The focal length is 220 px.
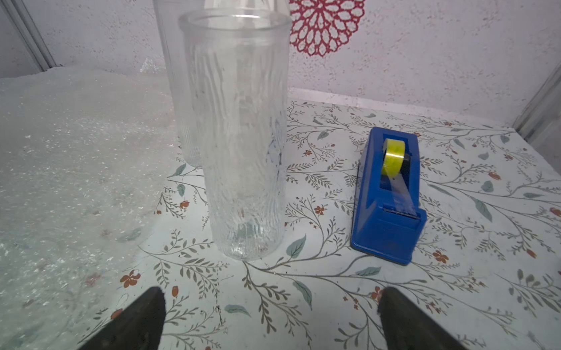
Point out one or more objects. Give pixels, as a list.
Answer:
- blue tape dispenser (388,192)

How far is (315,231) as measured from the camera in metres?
0.269

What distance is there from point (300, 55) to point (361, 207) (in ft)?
1.247

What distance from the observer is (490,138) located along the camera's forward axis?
0.432 metres

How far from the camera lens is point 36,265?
0.220 m

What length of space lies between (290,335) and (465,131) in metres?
0.479

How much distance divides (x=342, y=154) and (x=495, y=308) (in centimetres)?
24.0

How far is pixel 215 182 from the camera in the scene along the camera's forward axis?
0.177 metres

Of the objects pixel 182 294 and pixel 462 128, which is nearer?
pixel 182 294

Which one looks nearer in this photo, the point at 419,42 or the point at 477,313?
the point at 477,313

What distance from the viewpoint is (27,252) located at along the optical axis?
0.751 feet

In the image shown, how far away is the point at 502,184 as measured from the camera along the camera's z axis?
344 millimetres

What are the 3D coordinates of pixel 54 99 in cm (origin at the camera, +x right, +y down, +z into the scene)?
(-48.6, -15.1, 46.3)

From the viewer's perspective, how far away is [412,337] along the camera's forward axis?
0.077 meters

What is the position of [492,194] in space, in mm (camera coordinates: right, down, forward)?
(299, 26, 327)

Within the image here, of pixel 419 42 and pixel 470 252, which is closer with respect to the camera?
pixel 470 252

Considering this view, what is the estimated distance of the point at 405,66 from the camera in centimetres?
47.5

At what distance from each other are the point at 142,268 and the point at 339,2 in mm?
515
